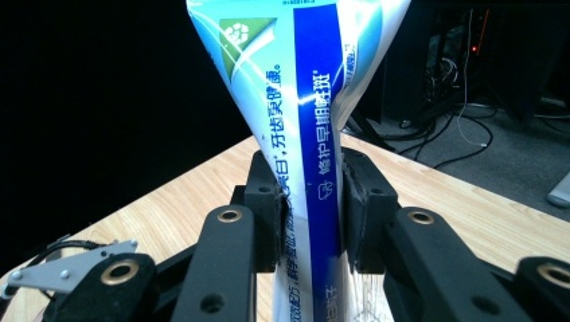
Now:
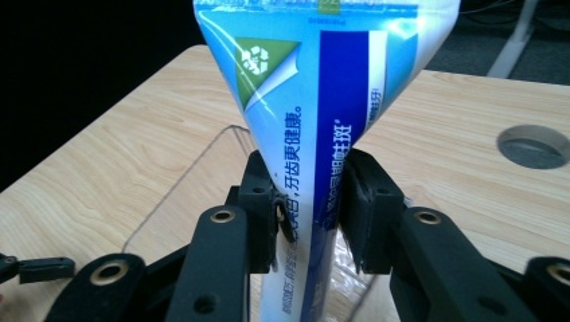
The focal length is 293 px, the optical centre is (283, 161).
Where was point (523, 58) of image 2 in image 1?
out of view
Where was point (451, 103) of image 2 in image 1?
[524, 236]
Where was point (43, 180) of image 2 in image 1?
[163, 203]
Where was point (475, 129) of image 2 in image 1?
hidden
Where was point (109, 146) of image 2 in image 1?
[218, 189]
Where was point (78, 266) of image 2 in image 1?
hidden
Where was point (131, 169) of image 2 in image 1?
hidden
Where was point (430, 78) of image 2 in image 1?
[507, 206]
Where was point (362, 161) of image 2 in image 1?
on the gripper
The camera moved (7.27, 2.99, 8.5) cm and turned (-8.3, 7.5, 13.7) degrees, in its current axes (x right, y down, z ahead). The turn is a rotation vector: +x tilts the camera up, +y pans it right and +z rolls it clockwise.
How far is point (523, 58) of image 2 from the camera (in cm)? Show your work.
Same point in image 1: out of view, so can't triangulate
Estimated depth ≈ 123.5 cm
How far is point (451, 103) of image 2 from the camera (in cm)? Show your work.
Same point in image 1: (524, 236)
Lens distortion: small
With the camera's turn undone = (524, 236) rotated by (8.3, -7.5, -13.7) degrees = (468, 139)
Shift in y = 139 - 103 = 36 px
Pixels from centre = 139 - 161 = -22 px
Depth = (focal length * move down - pixels from centre * move ahead) / shift = (293 * 2.99 - (-22) * 8.5) / 36 = (876.07 - (-187)) / 36 = 1063.07 / 36 = 29.5 cm
